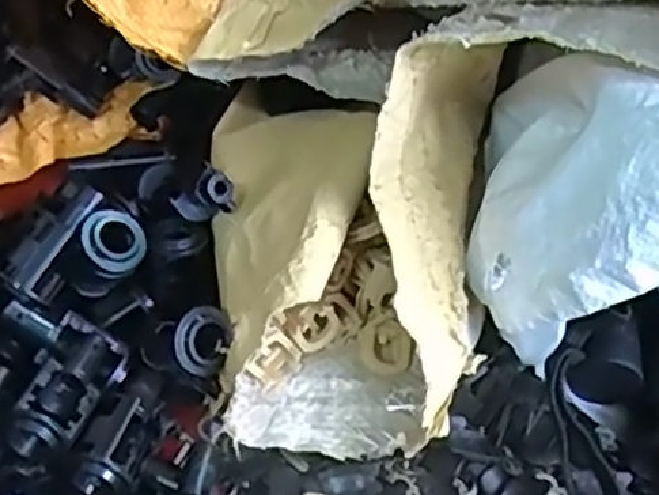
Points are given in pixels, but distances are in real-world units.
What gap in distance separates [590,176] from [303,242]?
0.360ft

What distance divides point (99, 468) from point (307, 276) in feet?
0.34

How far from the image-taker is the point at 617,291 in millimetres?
287

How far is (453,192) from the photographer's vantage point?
343 millimetres

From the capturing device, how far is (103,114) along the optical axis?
453 mm

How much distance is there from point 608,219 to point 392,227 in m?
0.08

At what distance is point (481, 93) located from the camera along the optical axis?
0.38 metres

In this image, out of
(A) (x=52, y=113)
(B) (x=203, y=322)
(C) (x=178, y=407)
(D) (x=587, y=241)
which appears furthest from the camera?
(A) (x=52, y=113)

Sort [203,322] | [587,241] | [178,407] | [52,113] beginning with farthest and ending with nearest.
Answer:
[52,113], [178,407], [203,322], [587,241]

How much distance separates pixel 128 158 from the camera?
0.42m

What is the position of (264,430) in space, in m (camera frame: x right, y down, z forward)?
(-0.027, 0.075, 0.343)

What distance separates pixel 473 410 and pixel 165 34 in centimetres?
21.7

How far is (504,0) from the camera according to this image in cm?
31.1

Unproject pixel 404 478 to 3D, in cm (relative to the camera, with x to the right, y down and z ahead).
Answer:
(3.1, 9.5, 34.2)

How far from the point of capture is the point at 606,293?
0.947ft

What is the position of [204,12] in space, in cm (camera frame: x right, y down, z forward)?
(-5.7, -10.7, 38.0)

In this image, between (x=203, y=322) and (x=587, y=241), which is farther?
(x=203, y=322)

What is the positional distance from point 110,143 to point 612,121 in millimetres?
279

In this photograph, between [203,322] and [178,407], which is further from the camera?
[178,407]

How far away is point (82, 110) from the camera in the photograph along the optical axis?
1.451ft

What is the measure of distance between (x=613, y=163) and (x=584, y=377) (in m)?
0.13

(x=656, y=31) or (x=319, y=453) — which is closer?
(x=656, y=31)

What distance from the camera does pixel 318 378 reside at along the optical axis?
36.0 cm
